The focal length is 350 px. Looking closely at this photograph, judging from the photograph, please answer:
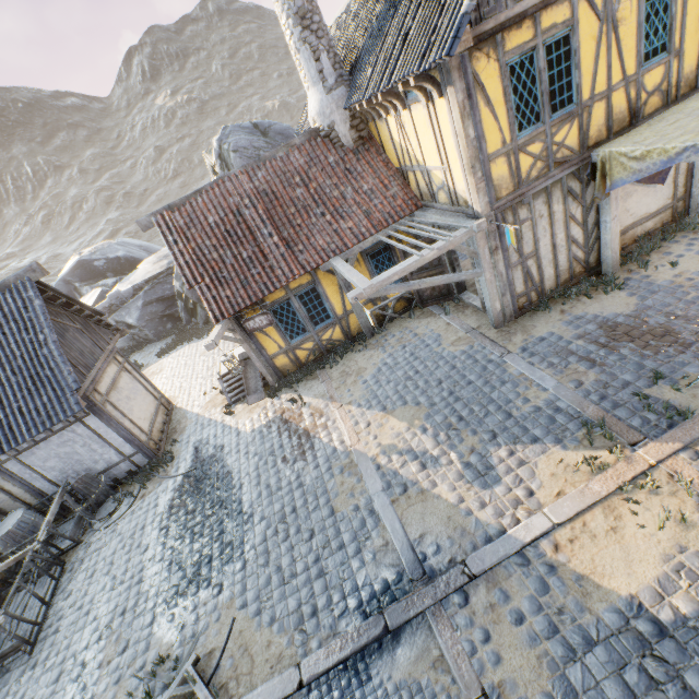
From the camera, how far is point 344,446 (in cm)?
814

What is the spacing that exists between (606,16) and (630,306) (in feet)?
18.3

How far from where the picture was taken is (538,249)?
830cm

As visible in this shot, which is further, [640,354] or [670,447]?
[640,354]

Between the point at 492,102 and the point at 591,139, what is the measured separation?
2683mm

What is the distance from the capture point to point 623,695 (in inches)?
147

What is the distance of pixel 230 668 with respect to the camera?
217 inches

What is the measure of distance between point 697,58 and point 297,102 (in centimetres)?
7301

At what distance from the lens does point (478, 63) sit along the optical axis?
6.17 meters

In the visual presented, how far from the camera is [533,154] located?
23.6 feet

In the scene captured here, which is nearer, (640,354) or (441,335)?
(640,354)

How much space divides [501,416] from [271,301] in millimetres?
6706

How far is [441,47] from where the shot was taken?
17.4 ft

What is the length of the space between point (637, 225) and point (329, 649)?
11383 mm

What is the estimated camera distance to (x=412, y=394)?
8.52 meters

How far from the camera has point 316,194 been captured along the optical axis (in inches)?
398

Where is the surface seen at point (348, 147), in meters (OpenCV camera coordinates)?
(-0.02, -5.91, 10.24)

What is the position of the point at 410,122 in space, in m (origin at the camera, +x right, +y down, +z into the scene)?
(1.42, -5.29, 8.16)

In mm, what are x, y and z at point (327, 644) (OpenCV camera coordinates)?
(-332, 4375, 5176)

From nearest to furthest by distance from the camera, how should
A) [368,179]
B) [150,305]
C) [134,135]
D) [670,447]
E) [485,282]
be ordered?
1. [670,447]
2. [485,282]
3. [368,179]
4. [150,305]
5. [134,135]

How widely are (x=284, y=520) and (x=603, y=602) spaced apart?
17.6 feet

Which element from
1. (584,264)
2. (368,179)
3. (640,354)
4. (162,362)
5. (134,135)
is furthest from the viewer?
(134,135)

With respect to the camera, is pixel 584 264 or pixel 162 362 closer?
pixel 584 264
